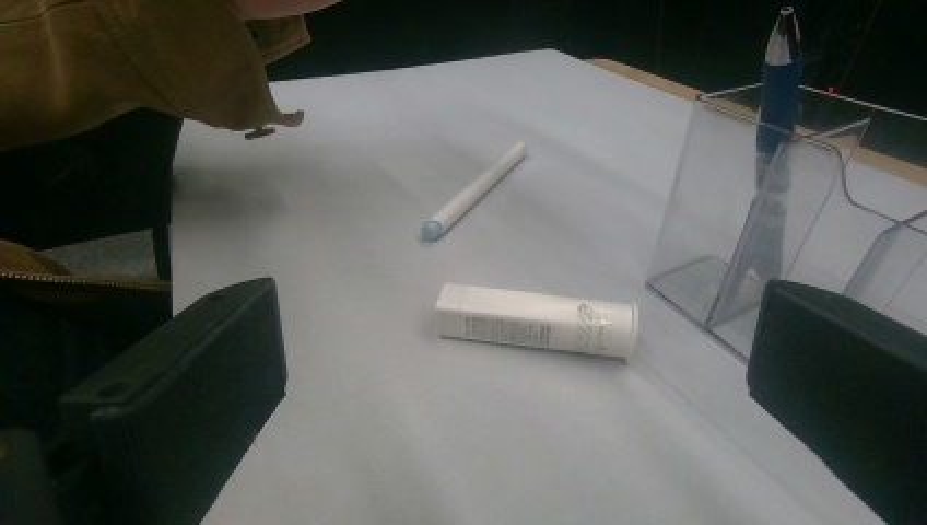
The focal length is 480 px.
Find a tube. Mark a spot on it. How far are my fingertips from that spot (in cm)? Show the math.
Where the fingertips would meet: at (500, 290), depth ≈ 11.2 cm
Tube: at (534, 320), depth ≈ 20.8 cm
Ahead = object depth - fingertip depth = 20.8 - 11.2 = 9.6 cm
Right of the fingertips ≈ 2.2 cm
Down from the fingertips ≈ 1.9 cm
Straight-line distance = √(ahead² + right² + down²) = √(9.6² + 2.2² + 1.9²) = 10.0 cm
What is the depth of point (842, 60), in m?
1.702
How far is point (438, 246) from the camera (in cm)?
28.8
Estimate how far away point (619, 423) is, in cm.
18.9
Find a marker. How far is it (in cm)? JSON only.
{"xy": [475, 191], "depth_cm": 32.5}
